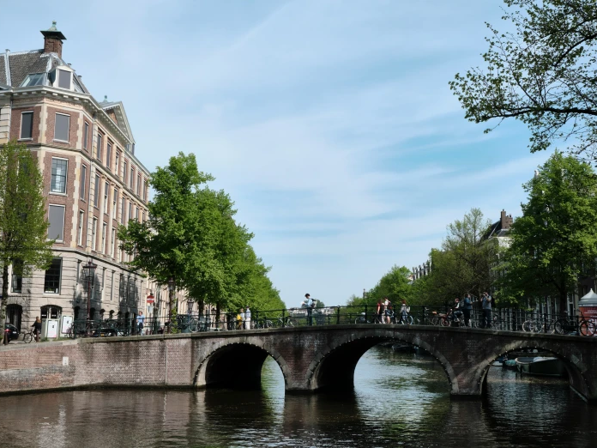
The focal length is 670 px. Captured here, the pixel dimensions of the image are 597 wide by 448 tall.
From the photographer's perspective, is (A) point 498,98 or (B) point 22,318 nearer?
(A) point 498,98

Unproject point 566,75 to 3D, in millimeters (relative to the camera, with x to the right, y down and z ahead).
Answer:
(6626, -3679, 16483)

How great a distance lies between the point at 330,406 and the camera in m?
29.4

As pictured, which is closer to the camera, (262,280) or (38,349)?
(38,349)

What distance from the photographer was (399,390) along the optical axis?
36.5 meters

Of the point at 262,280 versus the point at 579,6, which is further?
the point at 262,280

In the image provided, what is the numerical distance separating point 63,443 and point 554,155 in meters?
37.8

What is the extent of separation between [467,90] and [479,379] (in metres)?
18.7

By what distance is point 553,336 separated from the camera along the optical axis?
30.0 meters

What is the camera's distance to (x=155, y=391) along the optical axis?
3444cm

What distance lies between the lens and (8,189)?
35929 mm

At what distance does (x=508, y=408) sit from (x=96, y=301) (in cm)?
3287

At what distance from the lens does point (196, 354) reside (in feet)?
118

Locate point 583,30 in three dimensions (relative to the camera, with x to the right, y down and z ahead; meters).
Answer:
(6.73, -4.57, 15.74)

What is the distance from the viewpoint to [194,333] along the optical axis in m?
35.8

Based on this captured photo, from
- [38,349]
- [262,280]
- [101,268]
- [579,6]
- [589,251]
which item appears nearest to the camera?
[579,6]

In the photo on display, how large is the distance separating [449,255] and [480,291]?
434 cm

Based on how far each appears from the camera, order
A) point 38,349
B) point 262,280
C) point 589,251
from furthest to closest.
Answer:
point 262,280 > point 589,251 > point 38,349

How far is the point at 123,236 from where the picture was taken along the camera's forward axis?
145ft

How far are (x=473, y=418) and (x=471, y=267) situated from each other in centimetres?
3602

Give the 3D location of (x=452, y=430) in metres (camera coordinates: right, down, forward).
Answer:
(5.22, 6.99, 22.57)

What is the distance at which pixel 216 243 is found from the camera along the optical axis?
144ft

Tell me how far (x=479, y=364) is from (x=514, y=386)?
31.6 feet
